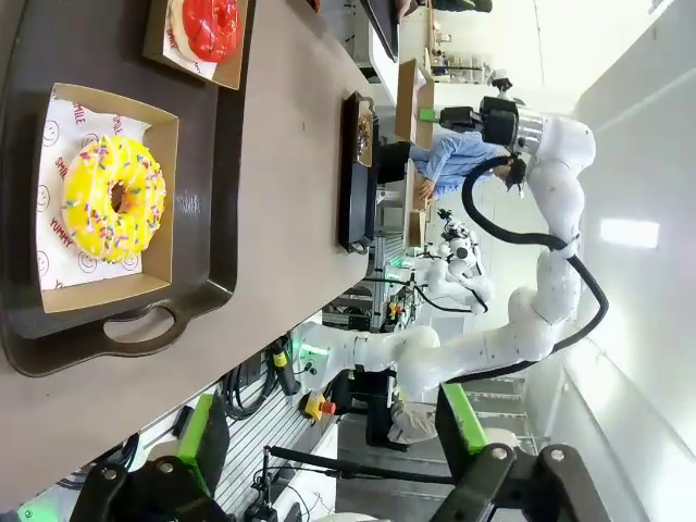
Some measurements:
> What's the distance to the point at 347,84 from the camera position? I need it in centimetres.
The depth is 90.2 centimetres.
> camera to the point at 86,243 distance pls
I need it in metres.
Close to 0.226 metres.
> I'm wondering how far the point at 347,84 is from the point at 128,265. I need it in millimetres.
About 782 millimetres apart.
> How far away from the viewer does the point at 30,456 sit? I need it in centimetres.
Close to 19.8 centimetres.
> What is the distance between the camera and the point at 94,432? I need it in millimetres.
The point at 94,432 sits about 265 millimetres away.
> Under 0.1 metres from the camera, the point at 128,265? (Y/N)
N
